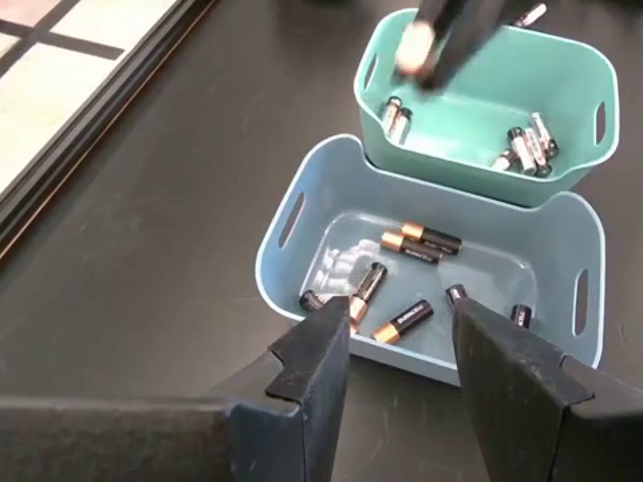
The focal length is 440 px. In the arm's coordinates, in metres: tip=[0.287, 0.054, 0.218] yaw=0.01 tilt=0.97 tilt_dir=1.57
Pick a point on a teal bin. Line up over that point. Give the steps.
Teal bin: pixel (536, 72)
Where the gripper would land: (375, 461)
Gap right in the image ~ 0.152 m
Gap up in the image ~ 0.313 m
Image right, in the arm's axes = (cos(yaw), sin(yaw)) = (cos(0.01), sin(0.01)) = (1.000, 0.010)
Image up, in the arm's axes = (-sin(yaw), cos(yaw)) = (-0.010, 1.000)
Move = gap right * image right + gap up * image up = 0.152 * (1.000, 0.010) + 0.313 * (-0.010, 1.000) = (0.149, 0.315) m
Goal = tip + move = (0.287, 0.054) + (0.149, 0.315) = (0.436, 0.369) m
Length of the move = sqrt(0.149**2 + 0.315**2) = 0.348 m
Already lined up (within 0.02 m)? 0.348 >= 0.02, so no
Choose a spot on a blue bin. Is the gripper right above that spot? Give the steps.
Blue bin: pixel (529, 256)
Where the gripper would land: (375, 461)
Gap right in the image ~ 0.121 m
Gap up in the image ~ 0.140 m
Image right, in the arm's axes = (cos(yaw), sin(yaw)) = (cos(0.01), sin(0.01)) = (1.000, 0.010)
Image up, in the arm's axes = (-sin(yaw), cos(yaw)) = (-0.010, 1.000)
Move = gap right * image right + gap up * image up = 0.121 * (1.000, 0.010) + 0.140 * (-0.010, 1.000) = (0.120, 0.141) m
Goal = tip + move = (0.287, 0.054) + (0.120, 0.141) = (0.407, 0.195) m
Length of the move = sqrt(0.120**2 + 0.141**2) = 0.185 m
Lined up (within 0.02 m)? 0.185 >= 0.02, so no
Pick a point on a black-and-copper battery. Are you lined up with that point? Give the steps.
Black-and-copper battery: pixel (395, 241)
Where the gripper would land: (375, 461)
Gap right in the image ~ 0.018 m
Gap up in the image ~ 0.151 m
Image right, in the arm's axes = (cos(yaw), sin(yaw)) = (cos(0.01), sin(0.01)) = (1.000, 0.010)
Image up, in the arm's axes = (-sin(yaw), cos(yaw)) = (-0.010, 1.000)
Move = gap right * image right + gap up * image up = 0.018 * (1.000, 0.010) + 0.151 * (-0.010, 1.000) = (0.016, 0.151) m
Goal = tip + move = (0.287, 0.054) + (0.016, 0.151) = (0.303, 0.205) m
Length of the move = sqrt(0.016**2 + 0.151**2) = 0.152 m
Lined up (within 0.02 m)? 0.152 >= 0.02, so no
